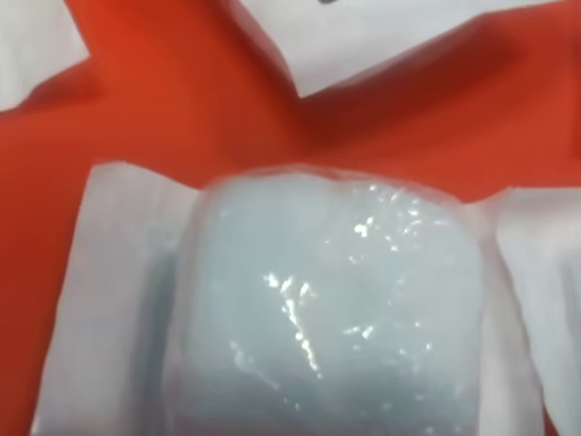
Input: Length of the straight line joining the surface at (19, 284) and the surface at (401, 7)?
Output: 9 centimetres
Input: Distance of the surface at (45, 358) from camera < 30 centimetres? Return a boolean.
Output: true
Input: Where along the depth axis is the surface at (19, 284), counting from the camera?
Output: 18 centimetres
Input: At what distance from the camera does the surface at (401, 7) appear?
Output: 19 centimetres
